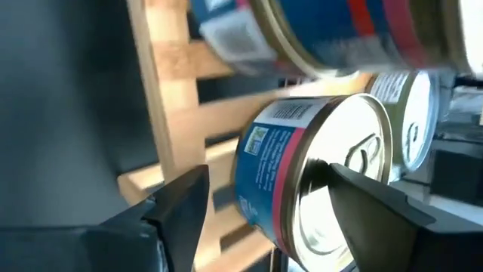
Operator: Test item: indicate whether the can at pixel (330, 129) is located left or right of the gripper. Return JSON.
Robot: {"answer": "right"}
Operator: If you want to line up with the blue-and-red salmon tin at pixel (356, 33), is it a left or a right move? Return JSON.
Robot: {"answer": "right"}
